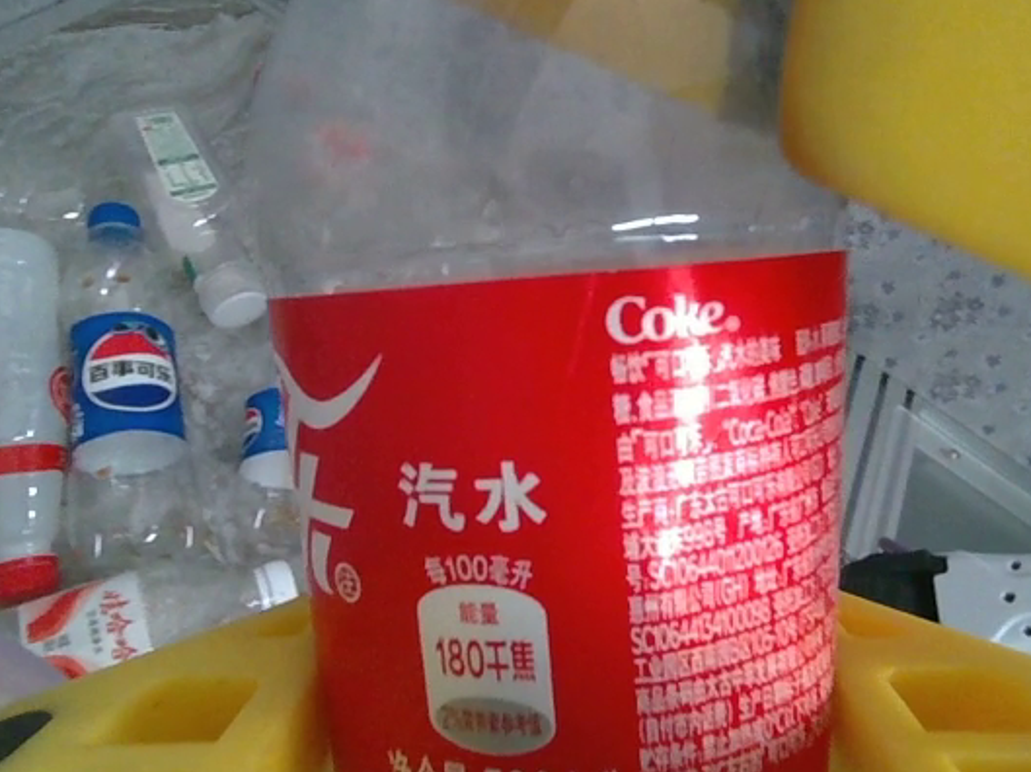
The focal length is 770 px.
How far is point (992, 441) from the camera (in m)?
0.74
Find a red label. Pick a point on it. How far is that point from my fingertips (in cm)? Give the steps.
Where the fingertips would meet: pixel (569, 636), depth ~ 9.3 cm
Red label: pixel (570, 478), depth ~ 5.5 cm
Ahead = object depth - fingertip depth = 5.5 - 9.3 = -3.8 cm
Right of the fingertips ~ -0.1 cm
Down from the fingertips ~ -2.6 cm
Distance = sqrt(ahead**2 + right**2 + down**2) = sqrt((-3.8)**2 + (-0.1)**2 + (-2.6)**2) = 4.6 cm
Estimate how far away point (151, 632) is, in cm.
35.7
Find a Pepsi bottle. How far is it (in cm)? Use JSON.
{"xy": [131, 474], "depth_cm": 44.4}
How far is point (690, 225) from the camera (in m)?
0.06
